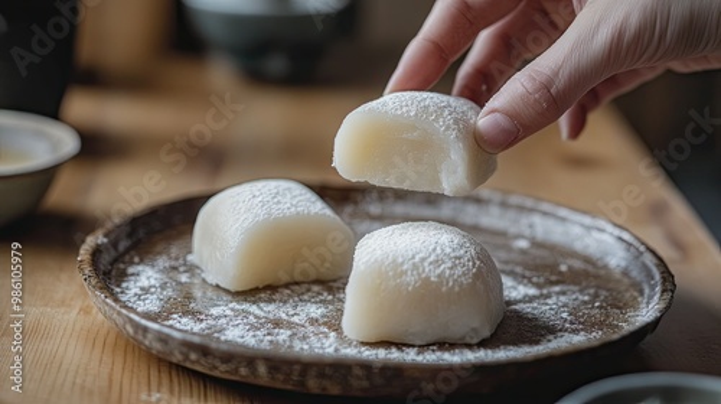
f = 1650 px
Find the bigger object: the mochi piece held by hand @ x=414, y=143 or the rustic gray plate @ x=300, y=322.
The rustic gray plate.

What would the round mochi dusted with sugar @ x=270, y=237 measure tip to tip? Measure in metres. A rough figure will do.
0.06m.

